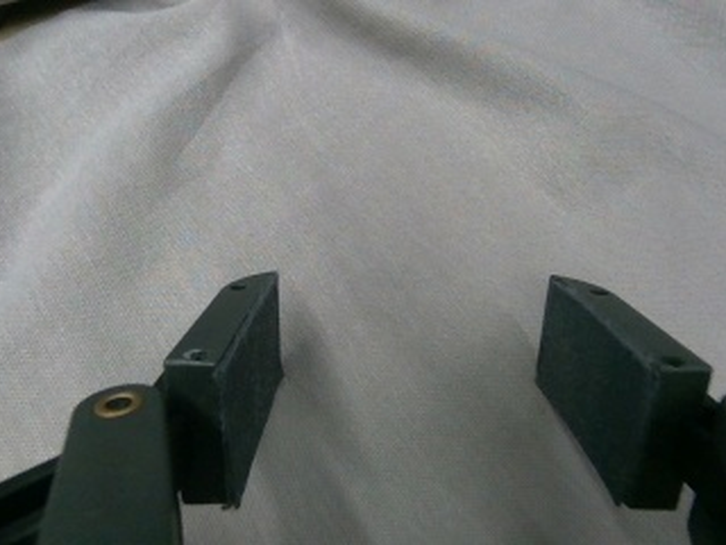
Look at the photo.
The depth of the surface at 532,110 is 6 inches.
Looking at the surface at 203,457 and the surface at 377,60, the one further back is the surface at 377,60.
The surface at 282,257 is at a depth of 5 inches.
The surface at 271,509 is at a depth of 3 inches.
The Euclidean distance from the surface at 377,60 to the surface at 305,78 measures 1 inch.
